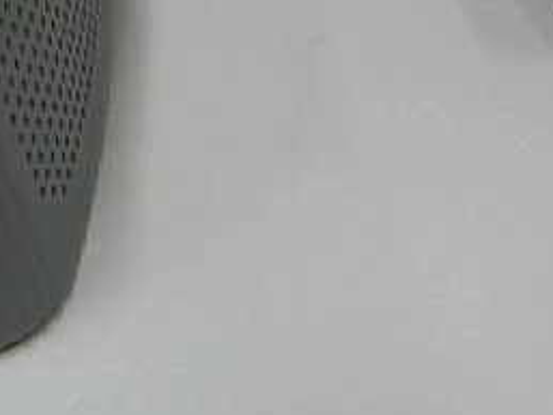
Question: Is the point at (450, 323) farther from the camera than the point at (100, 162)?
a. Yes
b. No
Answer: b.

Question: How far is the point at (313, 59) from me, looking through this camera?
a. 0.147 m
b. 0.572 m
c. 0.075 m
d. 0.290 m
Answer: b.

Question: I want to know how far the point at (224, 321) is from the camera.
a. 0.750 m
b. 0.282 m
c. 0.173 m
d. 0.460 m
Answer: d.

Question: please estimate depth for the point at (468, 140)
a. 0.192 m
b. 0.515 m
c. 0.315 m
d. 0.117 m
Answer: b.

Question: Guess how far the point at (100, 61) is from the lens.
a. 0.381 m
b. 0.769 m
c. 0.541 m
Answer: c.

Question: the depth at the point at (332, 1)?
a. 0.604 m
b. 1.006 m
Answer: a.

